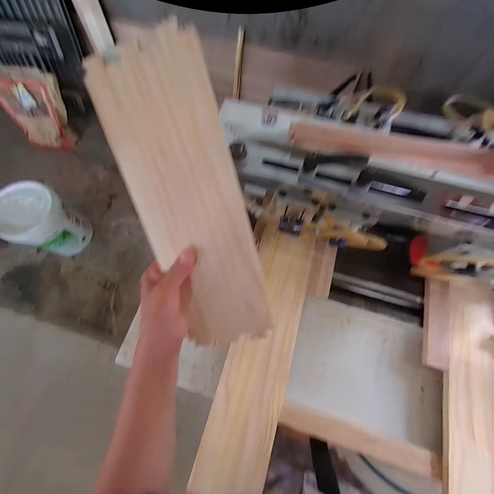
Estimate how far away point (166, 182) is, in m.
0.258
